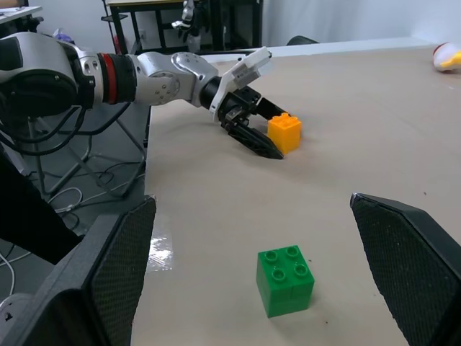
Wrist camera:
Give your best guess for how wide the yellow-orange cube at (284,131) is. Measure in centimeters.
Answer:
4.0
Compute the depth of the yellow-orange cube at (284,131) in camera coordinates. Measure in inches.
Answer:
13.9
